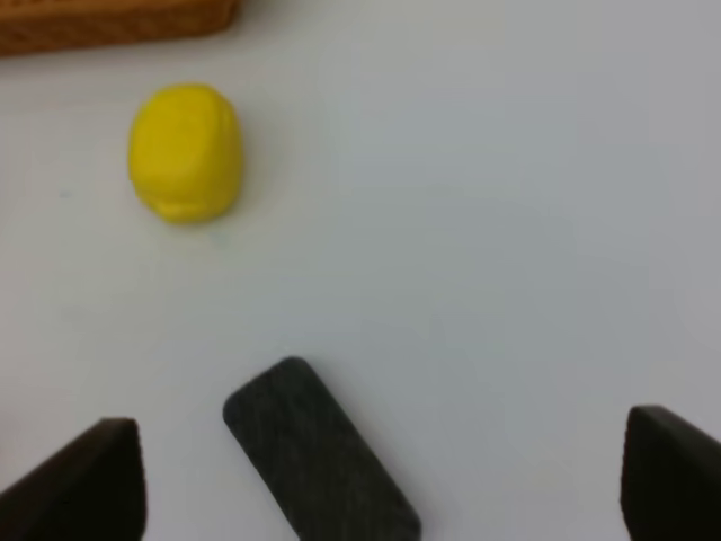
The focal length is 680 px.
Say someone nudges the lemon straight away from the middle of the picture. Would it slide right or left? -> left
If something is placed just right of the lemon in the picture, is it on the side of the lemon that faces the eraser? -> yes
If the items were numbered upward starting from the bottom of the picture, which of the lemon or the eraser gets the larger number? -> the lemon
